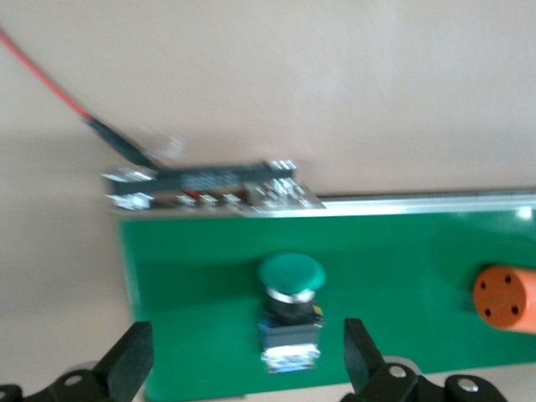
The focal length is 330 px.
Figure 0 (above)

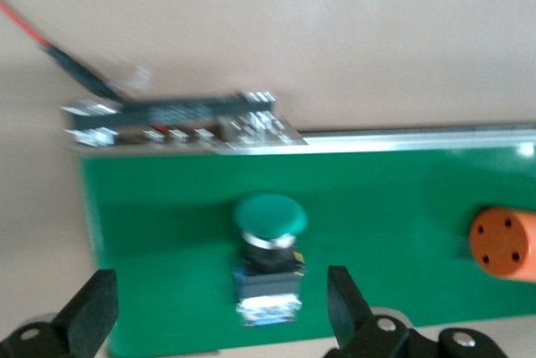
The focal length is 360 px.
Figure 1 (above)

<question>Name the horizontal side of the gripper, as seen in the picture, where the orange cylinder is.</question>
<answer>right</answer>
